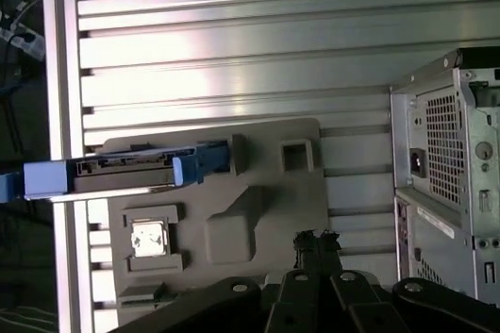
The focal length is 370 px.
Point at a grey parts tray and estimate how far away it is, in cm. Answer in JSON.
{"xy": [183, 238], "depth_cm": 36.4}
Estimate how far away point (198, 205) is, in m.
0.365
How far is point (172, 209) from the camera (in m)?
0.355
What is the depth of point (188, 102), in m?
0.377
